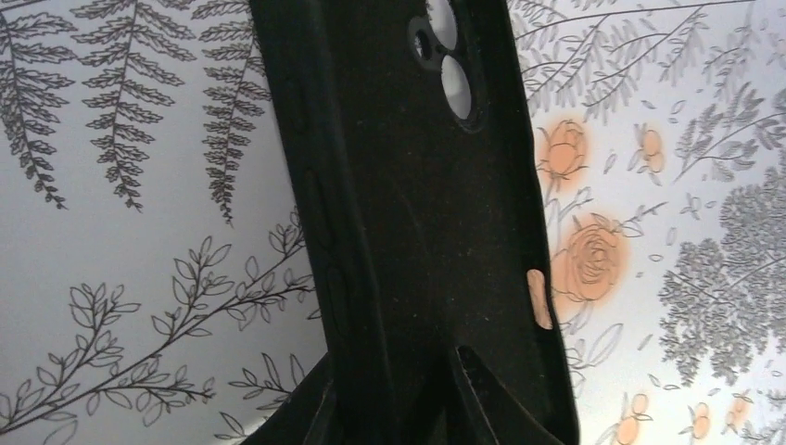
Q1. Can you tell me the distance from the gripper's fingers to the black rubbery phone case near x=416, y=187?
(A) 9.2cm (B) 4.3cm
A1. B

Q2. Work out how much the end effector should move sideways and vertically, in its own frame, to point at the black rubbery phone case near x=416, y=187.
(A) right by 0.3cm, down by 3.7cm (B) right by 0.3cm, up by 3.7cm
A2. B

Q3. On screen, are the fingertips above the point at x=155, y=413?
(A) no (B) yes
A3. B

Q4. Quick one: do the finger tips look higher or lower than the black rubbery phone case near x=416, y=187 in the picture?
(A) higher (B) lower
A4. B

